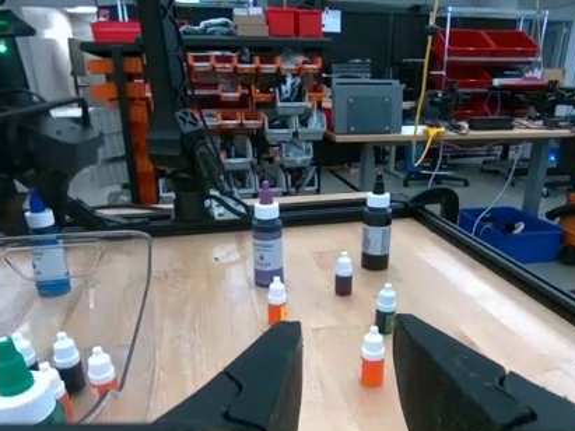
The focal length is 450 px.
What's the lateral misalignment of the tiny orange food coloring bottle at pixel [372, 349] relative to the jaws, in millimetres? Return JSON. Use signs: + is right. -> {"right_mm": 42}
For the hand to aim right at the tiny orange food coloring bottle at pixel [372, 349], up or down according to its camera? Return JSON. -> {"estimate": "down"}
